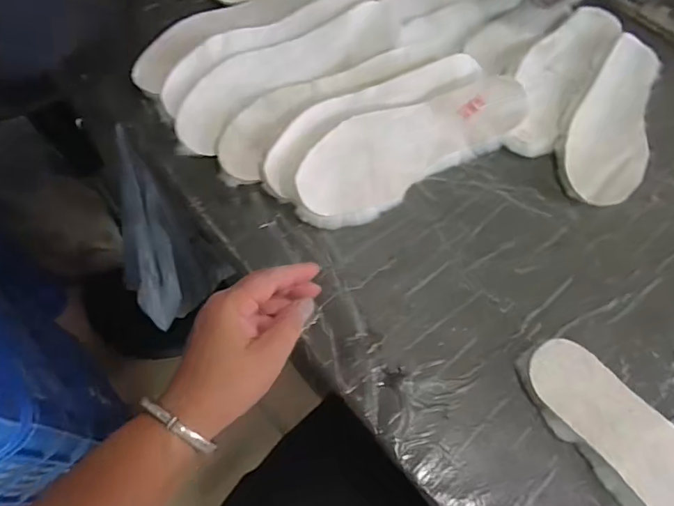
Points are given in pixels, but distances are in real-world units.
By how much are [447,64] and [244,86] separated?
0.774 feet

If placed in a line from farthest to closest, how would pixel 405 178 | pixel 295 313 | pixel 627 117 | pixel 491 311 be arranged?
1. pixel 627 117
2. pixel 405 178
3. pixel 491 311
4. pixel 295 313

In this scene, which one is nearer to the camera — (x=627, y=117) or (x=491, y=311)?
(x=491, y=311)

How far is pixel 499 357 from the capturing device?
46.4cm

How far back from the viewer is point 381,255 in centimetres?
50.6

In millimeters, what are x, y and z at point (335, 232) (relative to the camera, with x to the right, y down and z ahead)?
(-1, -21, 508)

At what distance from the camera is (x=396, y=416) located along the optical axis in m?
0.428

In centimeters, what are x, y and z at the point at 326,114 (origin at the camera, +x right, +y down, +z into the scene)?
(-1.2, -15.0, 53.7)

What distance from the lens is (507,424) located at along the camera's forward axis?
17.22 inches

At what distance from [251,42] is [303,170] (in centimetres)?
19.2

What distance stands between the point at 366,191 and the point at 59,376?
0.642m

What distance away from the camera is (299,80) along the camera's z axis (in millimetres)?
570

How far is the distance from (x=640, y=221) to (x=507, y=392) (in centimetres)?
26.4

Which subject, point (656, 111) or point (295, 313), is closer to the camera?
point (295, 313)

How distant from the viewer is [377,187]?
1.715ft

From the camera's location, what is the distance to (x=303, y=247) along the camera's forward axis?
49.7 centimetres

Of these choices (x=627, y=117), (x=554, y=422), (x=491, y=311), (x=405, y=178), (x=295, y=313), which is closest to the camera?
(x=295, y=313)

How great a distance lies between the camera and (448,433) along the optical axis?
1.408ft

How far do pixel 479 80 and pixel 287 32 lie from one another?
23.2cm

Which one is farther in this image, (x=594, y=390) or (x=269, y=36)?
(x=269, y=36)

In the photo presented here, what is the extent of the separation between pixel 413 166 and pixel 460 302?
15.8 centimetres

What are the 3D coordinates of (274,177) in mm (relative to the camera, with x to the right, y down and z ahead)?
(-64, -77, 505)

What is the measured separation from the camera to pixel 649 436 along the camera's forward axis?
1.366ft
